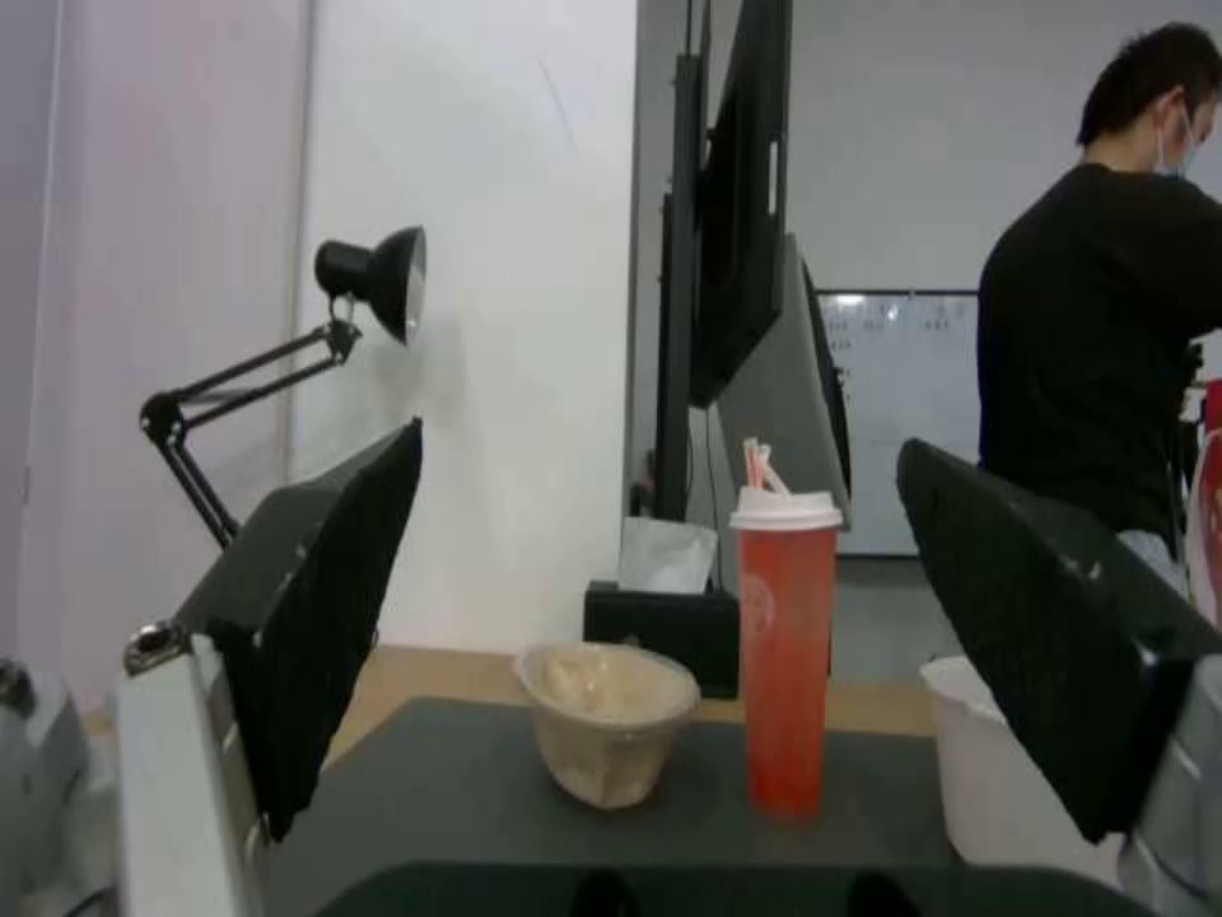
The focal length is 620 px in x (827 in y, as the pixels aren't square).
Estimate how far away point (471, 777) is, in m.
0.513
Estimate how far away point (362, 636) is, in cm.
10.7
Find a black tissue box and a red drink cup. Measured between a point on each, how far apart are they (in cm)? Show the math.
Black tissue box: at (662, 625), depth ≈ 79.3 cm
Red drink cup: at (786, 636), depth ≈ 48.1 cm
Difference across the image ≈ 9.0 cm
Depth difference = 79.3 − 48.1 = 31.2 cm
Total distance = √(difference across the image² + depth difference²) = √(9.0² + 31.2²) = 32.5 cm
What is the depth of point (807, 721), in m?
0.484
